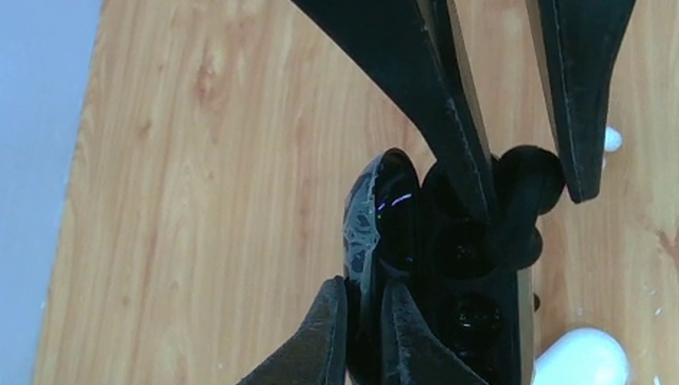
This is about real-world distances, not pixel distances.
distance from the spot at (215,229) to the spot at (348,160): 12.2 cm
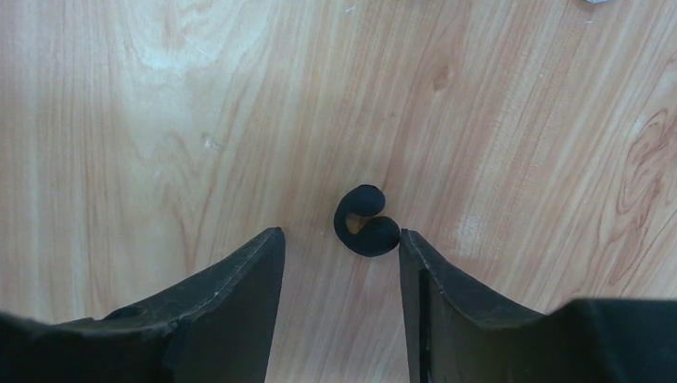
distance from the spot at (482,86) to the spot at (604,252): 10.2 cm
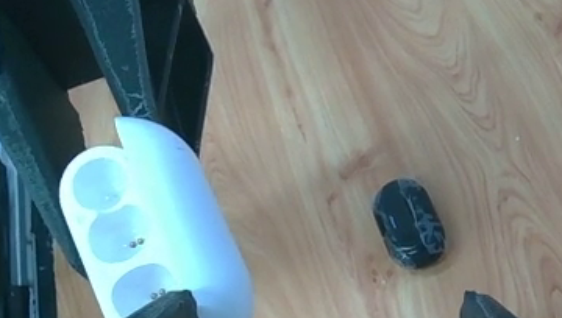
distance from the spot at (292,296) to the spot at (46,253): 26.3 cm
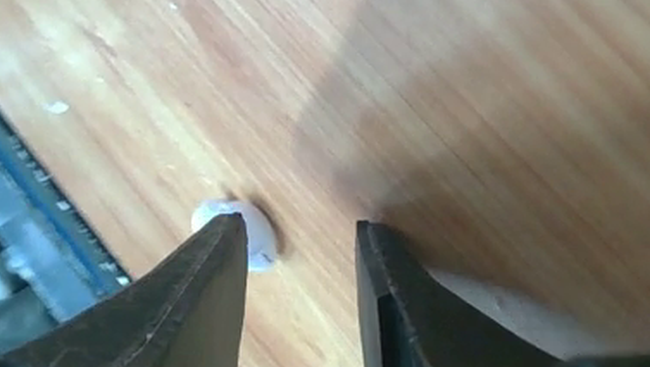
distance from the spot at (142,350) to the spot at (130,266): 31.7 cm
